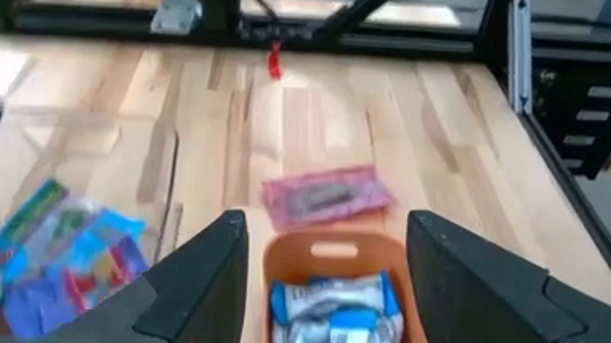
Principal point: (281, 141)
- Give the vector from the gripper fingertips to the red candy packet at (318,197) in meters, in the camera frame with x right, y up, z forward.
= (0.022, -0.032, 0.357)
